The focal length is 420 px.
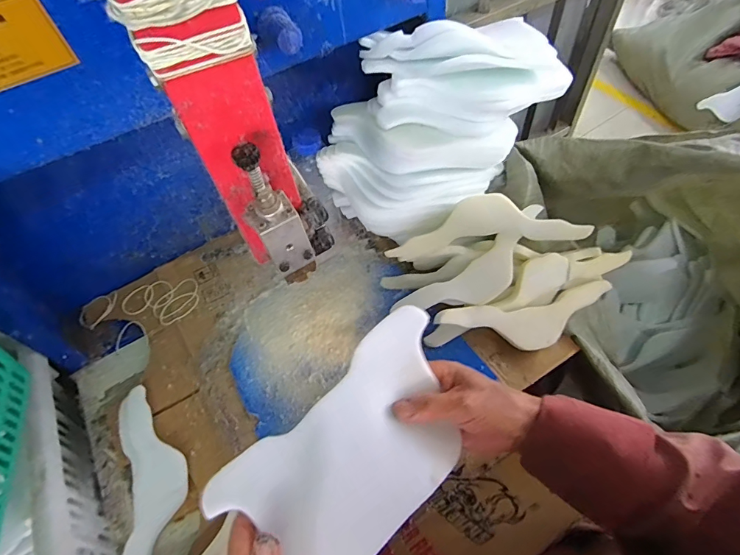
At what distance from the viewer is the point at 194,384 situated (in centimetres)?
59.6

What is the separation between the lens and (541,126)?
111.8cm

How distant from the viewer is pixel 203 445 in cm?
54.7

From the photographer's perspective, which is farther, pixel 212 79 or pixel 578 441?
pixel 578 441

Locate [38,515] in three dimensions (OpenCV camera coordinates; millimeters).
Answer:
(-347, 249, 439)

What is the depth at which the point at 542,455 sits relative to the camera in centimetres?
37.3

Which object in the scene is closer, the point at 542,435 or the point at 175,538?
the point at 542,435

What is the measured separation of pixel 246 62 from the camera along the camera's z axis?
265 millimetres

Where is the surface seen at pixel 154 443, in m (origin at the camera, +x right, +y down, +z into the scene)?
(-0.272, 0.210, 0.531)

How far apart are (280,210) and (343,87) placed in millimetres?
420

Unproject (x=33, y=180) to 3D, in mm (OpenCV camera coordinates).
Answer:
(-416, -120, 519)

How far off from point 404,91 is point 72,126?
0.355 m

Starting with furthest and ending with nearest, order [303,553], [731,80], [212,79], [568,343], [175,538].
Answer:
[731,80] → [568,343] → [175,538] → [303,553] → [212,79]

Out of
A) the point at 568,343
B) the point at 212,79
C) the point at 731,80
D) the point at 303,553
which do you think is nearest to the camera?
the point at 212,79

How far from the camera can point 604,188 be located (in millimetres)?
673

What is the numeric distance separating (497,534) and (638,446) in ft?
0.720

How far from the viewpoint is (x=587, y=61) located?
1.012 m

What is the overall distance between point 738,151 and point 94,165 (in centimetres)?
84.6

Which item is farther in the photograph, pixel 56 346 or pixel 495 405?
pixel 56 346

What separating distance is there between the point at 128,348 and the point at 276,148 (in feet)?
1.595

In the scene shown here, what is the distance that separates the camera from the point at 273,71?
468mm

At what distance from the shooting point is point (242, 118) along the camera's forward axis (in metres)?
0.289

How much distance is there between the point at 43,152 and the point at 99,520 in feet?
1.564
